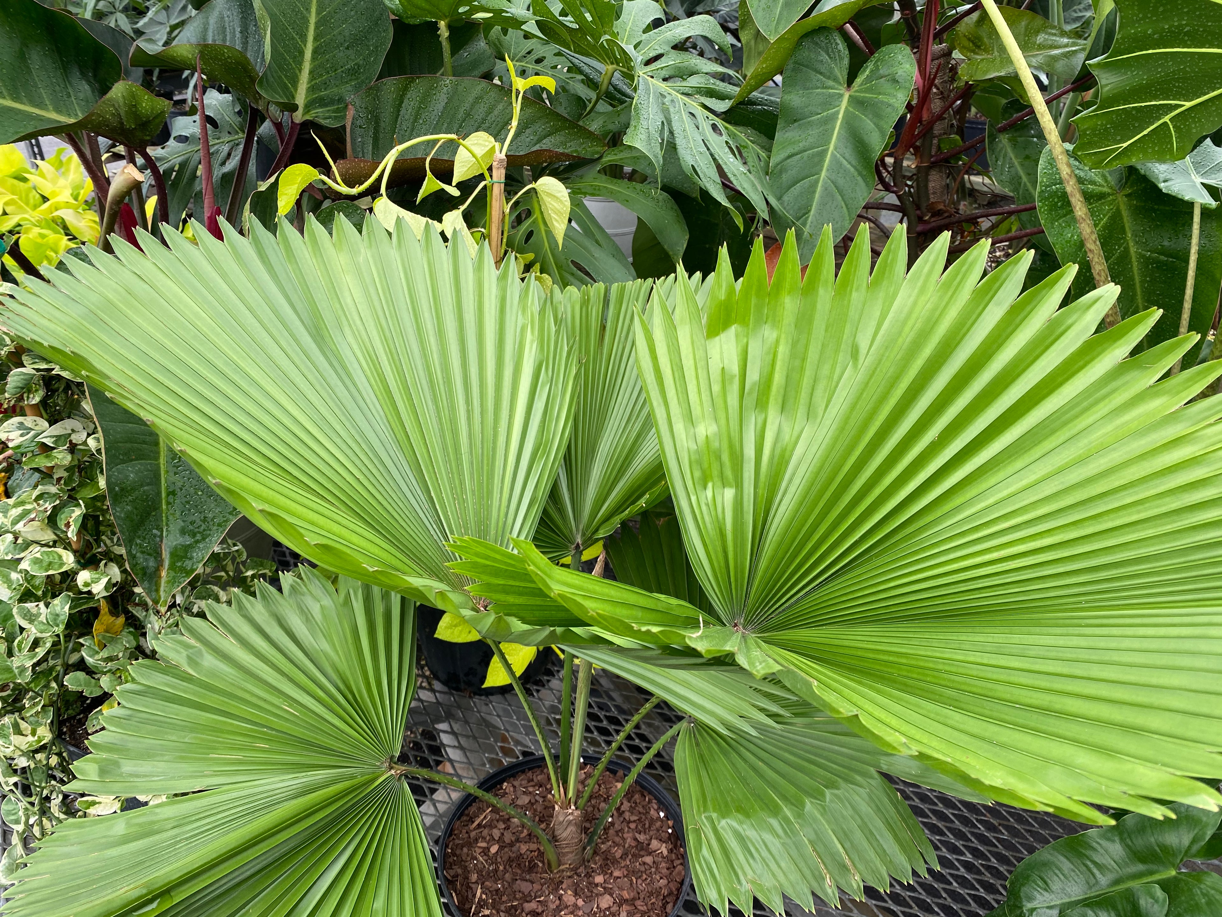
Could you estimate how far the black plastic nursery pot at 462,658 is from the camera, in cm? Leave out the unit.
115.6
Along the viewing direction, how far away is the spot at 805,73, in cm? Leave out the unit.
104.6
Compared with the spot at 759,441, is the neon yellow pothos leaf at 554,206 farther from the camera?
Yes.
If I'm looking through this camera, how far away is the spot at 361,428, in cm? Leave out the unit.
69.5
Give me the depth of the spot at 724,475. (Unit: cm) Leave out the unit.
62.7
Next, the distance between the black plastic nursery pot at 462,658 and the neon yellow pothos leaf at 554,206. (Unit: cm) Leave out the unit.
54.6
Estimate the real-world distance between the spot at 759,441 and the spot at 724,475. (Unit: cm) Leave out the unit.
3.3
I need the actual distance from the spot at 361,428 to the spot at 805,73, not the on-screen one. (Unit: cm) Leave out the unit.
64.8
